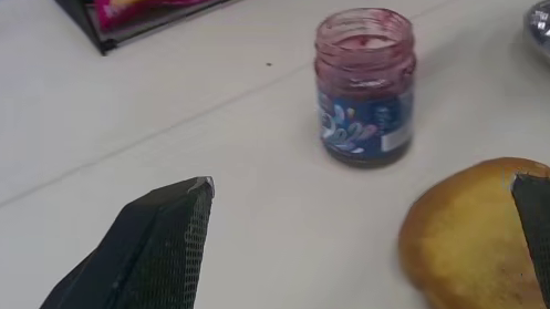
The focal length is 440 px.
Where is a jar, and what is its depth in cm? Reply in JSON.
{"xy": [365, 58], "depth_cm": 21.1}
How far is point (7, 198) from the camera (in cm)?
26.7
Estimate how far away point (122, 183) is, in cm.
26.8
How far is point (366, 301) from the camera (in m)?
0.197
